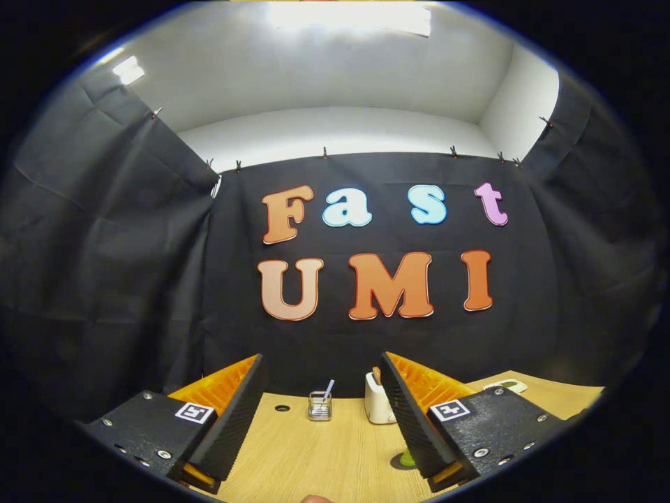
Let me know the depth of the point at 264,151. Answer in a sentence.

The point at 264,151 has a depth from the camera of 2.055 m.

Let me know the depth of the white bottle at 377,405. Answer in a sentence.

The white bottle at 377,405 has a depth from the camera of 0.524 m.

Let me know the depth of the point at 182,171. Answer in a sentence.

The point at 182,171 has a depth from the camera of 0.924 m.

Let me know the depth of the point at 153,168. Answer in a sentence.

The point at 153,168 has a depth from the camera of 0.706 m.

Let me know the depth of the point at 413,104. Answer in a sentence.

The point at 413,104 has a depth from the camera of 2.256 m.

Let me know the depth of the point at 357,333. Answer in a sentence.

The point at 357,333 has a depth from the camera of 0.891 m.

